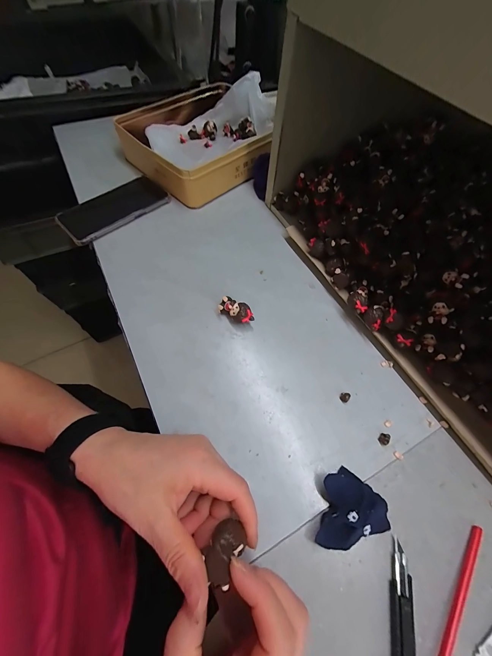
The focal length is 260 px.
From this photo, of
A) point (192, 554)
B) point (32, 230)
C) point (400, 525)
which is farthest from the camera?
point (32, 230)

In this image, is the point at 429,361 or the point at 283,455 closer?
the point at 283,455

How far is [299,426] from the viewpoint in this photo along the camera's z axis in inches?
10.73

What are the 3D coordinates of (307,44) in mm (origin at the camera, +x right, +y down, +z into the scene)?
(67, -309, 285)

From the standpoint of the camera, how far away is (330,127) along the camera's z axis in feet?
1.324

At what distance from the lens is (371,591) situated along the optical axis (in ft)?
0.692

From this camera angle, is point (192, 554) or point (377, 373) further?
point (377, 373)

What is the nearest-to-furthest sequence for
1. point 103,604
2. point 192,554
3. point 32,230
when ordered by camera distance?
point 192,554, point 103,604, point 32,230

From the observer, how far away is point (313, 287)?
1.184 feet

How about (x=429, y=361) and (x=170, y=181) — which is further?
(x=170, y=181)

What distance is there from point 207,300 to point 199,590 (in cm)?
26.8

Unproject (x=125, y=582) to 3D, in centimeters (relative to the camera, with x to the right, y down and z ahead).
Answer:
(-13.7, 29.1, 29.9)

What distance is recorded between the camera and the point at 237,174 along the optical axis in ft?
1.416

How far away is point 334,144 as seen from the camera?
433 millimetres

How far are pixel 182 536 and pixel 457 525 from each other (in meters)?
0.245

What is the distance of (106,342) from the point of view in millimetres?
1080

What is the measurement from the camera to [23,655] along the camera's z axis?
0.177 metres

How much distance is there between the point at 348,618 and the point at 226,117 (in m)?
0.706

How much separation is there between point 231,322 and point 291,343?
0.254 ft

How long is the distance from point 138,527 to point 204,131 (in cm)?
60.7

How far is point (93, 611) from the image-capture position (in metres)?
0.258

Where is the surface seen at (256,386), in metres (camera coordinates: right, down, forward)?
(0.012, 0.065, 0.290)

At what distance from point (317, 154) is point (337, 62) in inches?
4.16
